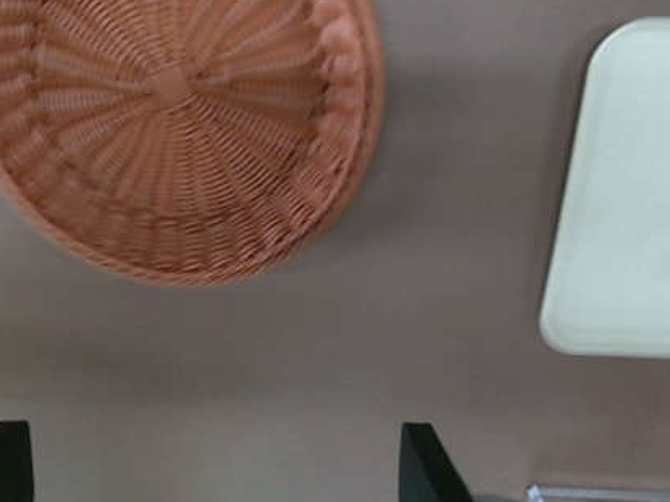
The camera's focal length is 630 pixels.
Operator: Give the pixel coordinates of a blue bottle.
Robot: I can't tell, because I don't see any blue bottle.
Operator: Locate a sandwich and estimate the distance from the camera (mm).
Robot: This image doesn't seem to have a sandwich in it.
Operator: Point to the basket.
Robot: column 165, row 62
